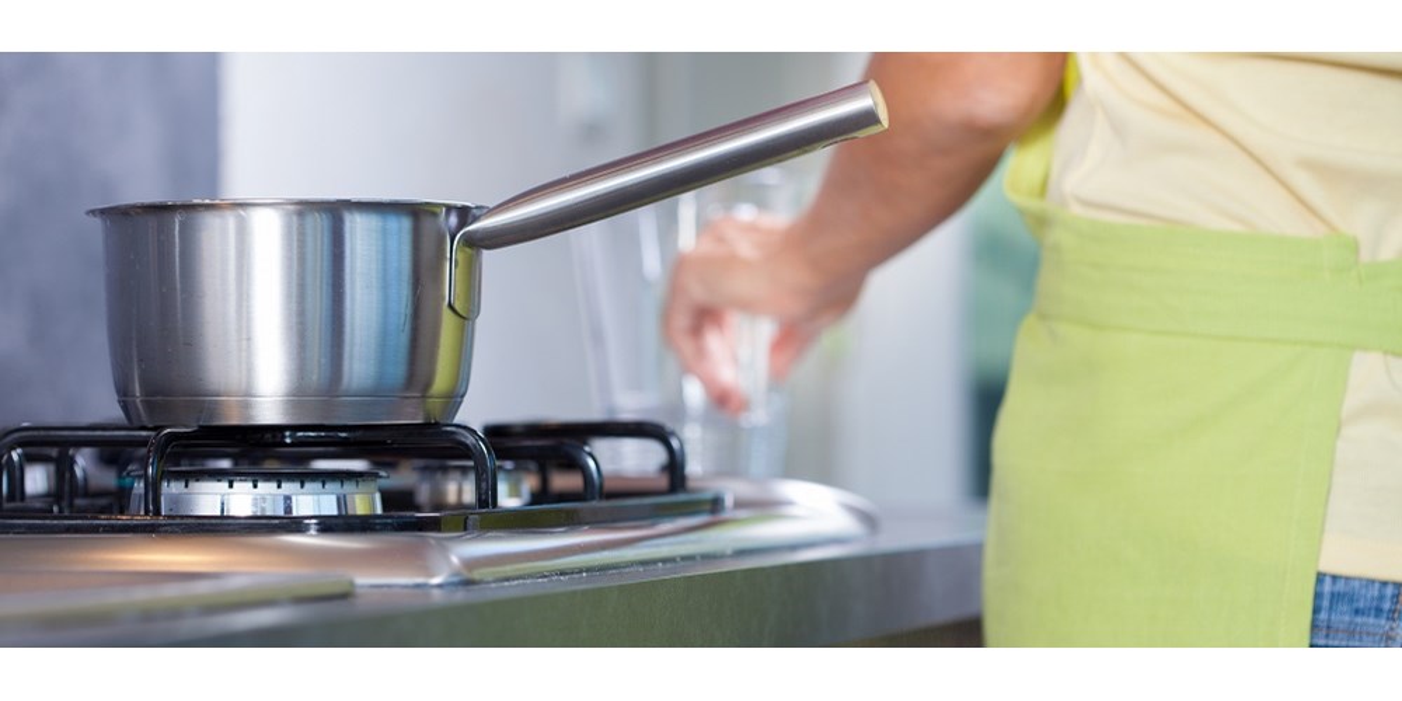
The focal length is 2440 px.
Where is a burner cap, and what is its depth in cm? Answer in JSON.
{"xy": [268, 492], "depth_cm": 91.9}
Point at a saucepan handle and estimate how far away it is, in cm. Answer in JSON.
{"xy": [682, 166], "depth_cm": 93.6}
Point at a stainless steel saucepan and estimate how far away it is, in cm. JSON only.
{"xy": [369, 279], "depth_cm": 93.0}
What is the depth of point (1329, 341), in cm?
106.7
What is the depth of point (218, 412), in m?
0.922
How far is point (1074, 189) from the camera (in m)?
1.128
